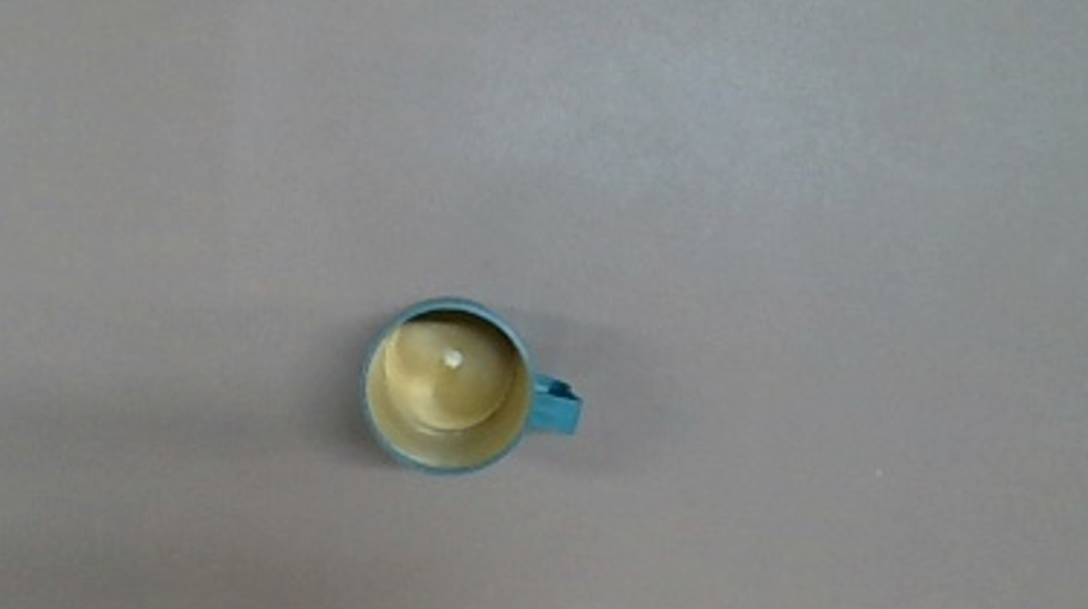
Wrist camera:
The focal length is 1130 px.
Please tell me the depth of the cup as seen from the camera. Give it in centimeters. Digits only. 61.6
Estimate the cup's real width, not how big it looks in the image. Give it in centimeters. Digits only. 9.0
